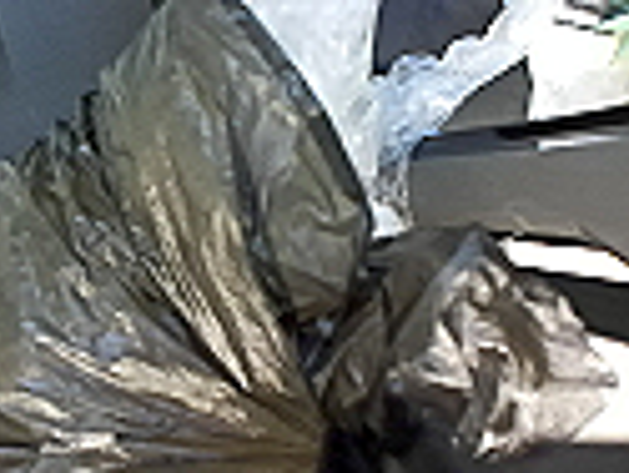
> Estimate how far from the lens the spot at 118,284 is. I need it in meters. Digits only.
0.118
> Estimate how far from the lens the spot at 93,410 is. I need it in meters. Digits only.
0.113
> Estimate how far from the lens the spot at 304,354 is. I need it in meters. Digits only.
0.115
